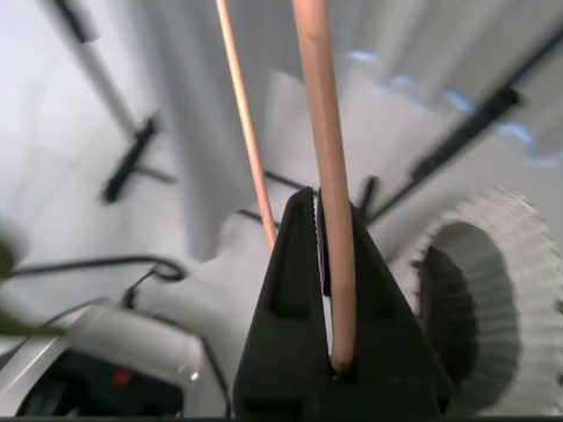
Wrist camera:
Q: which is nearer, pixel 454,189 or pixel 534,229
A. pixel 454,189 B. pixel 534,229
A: B
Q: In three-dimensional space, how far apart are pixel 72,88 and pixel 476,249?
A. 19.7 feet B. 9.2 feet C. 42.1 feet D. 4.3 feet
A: D
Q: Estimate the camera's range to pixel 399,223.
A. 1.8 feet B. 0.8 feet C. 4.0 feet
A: C
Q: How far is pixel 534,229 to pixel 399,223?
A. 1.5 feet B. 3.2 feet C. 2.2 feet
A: A
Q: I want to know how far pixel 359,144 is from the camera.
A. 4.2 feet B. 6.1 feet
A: A
